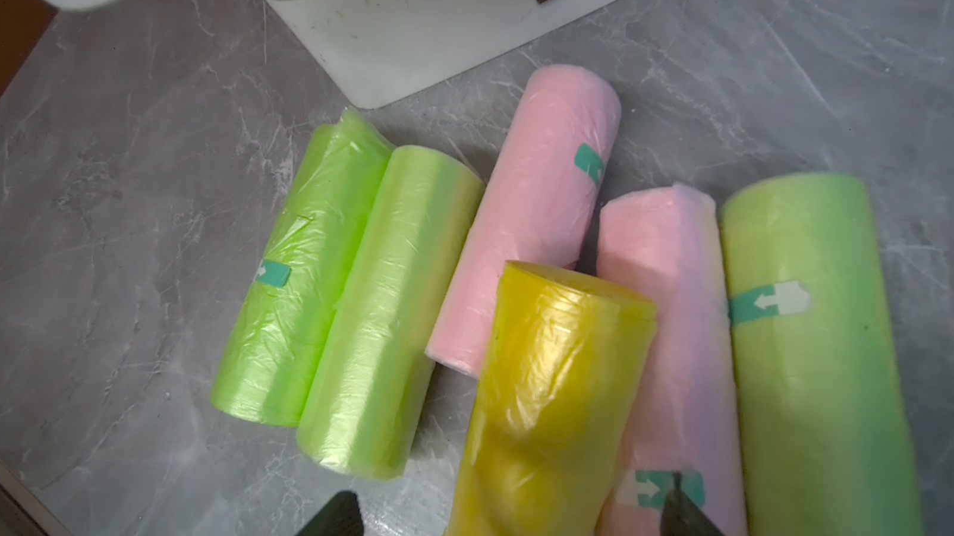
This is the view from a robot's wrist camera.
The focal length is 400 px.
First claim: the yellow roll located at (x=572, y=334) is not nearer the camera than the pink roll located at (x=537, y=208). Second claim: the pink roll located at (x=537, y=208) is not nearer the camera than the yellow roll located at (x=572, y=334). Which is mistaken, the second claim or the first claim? the first claim
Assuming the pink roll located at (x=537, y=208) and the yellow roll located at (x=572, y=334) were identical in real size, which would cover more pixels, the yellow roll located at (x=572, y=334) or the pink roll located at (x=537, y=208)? the yellow roll
